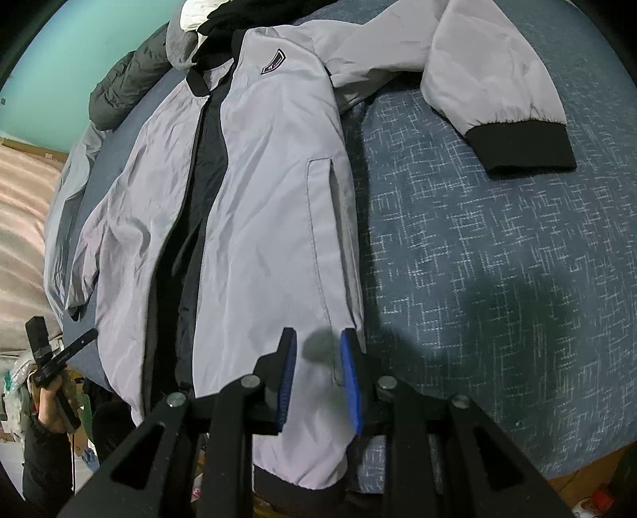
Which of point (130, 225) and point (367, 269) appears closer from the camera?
point (367, 269)

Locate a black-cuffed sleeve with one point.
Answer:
(522, 148)

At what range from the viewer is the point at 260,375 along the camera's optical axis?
0.084 meters

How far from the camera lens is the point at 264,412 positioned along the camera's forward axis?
6.8cm

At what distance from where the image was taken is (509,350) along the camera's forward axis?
11.2 centimetres

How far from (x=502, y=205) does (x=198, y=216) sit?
11.52 inches

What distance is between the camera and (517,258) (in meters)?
0.120

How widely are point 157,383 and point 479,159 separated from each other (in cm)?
38.5

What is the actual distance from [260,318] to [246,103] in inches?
9.88

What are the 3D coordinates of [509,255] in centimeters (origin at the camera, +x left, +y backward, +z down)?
(-12.5, -12.3, -1.2)

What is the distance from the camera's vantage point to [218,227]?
211 millimetres

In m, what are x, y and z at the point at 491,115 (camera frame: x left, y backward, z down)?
(-0.128, -0.116, -0.117)

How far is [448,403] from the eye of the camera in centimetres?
6.4

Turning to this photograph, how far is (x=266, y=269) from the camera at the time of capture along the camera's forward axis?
167mm

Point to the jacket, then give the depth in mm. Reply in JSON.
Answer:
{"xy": [263, 239], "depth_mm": 173}

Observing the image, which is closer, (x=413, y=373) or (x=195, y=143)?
(x=413, y=373)

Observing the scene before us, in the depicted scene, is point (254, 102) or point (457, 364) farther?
point (254, 102)

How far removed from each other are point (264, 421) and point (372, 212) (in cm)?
15.8

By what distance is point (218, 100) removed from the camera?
0.294m
